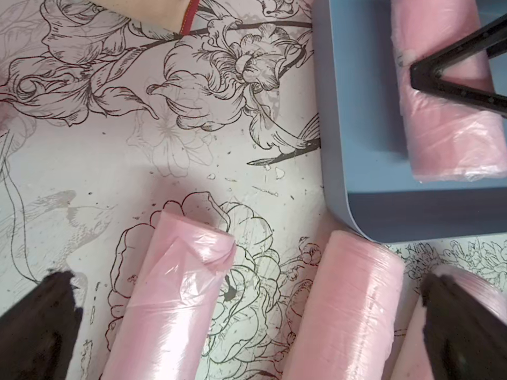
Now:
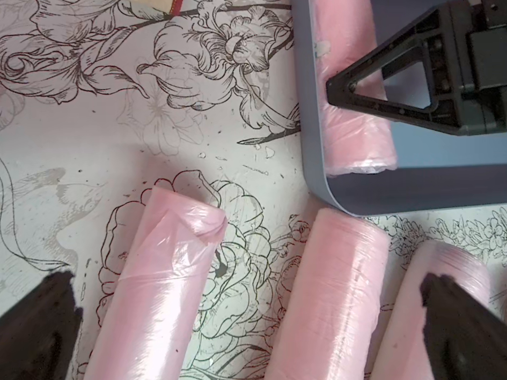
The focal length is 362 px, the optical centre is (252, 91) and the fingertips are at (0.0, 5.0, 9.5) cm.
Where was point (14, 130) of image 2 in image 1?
[26, 153]
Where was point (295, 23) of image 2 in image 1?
[313, 37]
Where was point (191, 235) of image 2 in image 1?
[199, 263]
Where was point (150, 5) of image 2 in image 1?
[160, 24]
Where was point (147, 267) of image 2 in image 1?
[156, 296]
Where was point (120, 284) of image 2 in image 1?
[129, 310]
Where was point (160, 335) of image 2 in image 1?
[167, 366]
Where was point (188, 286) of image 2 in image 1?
[195, 315]
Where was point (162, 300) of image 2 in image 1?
[170, 330]
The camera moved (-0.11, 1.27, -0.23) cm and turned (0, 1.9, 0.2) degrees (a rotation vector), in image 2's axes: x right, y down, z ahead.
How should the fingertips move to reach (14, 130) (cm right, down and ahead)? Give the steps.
Match in image 1: (26, 153)
Lens distortion: small, but non-square pixels can throw off triangulation
Depth ≈ 20.8 cm
Right of the camera ≈ -13.6 cm
Down from the camera ≈ 2.1 cm
Offset = (right, down, depth) - fingertips = (-13.6, 2.1, 20.8) - (0.0, 5.0, 9.5) = (-13.6, -2.9, 11.3) cm
Would the fingertips close on that exact spot? no
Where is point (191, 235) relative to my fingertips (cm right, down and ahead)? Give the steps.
Match in image 1: (199, 263)
Lens distortion: small
With the camera's turn undone = (199, 263) rotated by (0, -1.9, -0.2) degrees = (187, 264)
Shift in y = 264 - 235 = 29 px
Pixels from centre = 264 - 91 = 173 px
Depth = (focal length × move down - pixels from centre × move ahead) / shift = (362 × 1.27 - 173 × (-0.23)) / 29 = (459.74 - (-39.79)) / 29 = 499.53 / 29 = 17.2 cm
Right of the camera ≈ -2.9 cm
Down from the camera ≈ 6.4 cm
Offset = (right, down, depth) - fingertips = (-2.9, 6.4, 17.2) - (0.0, 5.0, 9.5) = (-2.9, 1.4, 7.7) cm
Would the fingertips close on that exact spot? no
